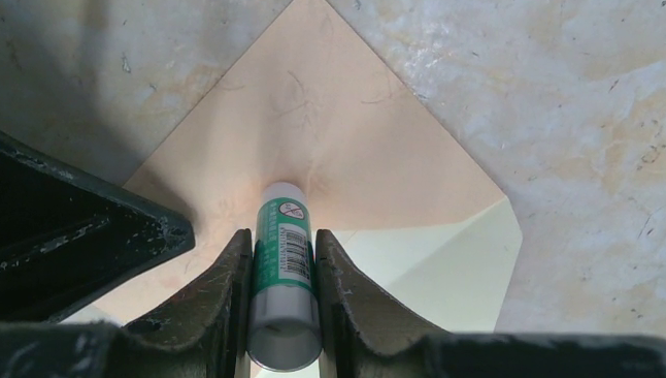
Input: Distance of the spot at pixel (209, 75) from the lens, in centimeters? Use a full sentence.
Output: The spot at pixel (209, 75) has a depth from the camera of 15.5 cm.
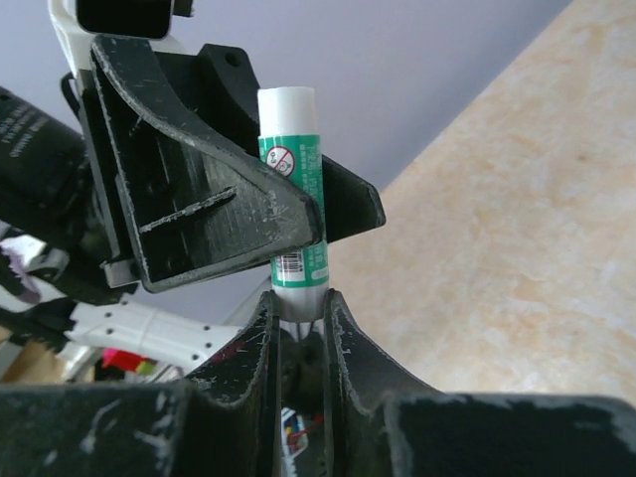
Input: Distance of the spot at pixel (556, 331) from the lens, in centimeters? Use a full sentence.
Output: The spot at pixel (556, 331) has a depth from the camera of 41.3 cm.
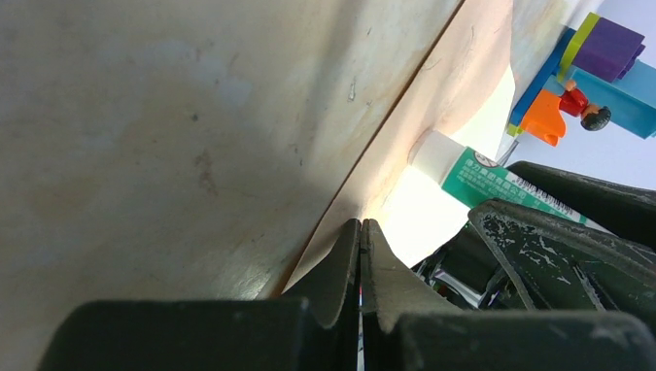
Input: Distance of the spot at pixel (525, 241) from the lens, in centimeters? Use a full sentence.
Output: The spot at pixel (525, 241) has a depth from the camera of 13.5 cm.
